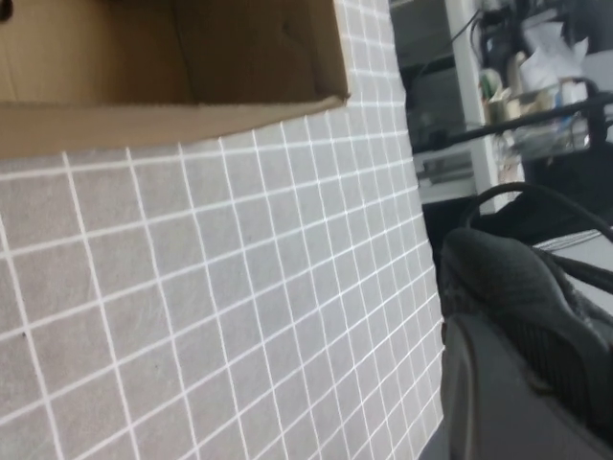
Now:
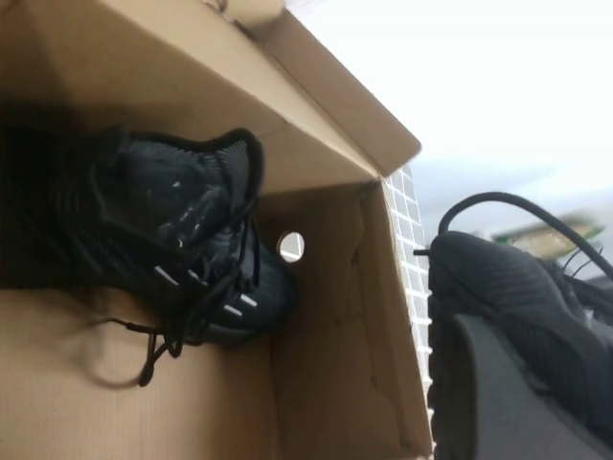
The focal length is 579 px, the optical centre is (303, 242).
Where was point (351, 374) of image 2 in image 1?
[260, 26]
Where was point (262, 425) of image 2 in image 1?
[171, 93]
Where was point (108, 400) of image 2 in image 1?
out of view
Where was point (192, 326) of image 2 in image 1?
out of view
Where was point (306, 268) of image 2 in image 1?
out of view
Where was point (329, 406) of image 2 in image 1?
[241, 67]
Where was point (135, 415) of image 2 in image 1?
out of view
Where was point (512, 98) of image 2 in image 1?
out of view
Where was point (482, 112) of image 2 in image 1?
out of view
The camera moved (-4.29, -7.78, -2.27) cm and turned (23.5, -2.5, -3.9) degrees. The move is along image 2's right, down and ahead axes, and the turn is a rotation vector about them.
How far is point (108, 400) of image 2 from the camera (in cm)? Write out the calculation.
Match in image 1: out of view, so can't triangulate
Estimated depth ≈ 33.8 cm
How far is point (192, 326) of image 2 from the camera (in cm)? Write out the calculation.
Match in image 1: out of view, so can't triangulate
Estimated depth ≈ 33.3 cm
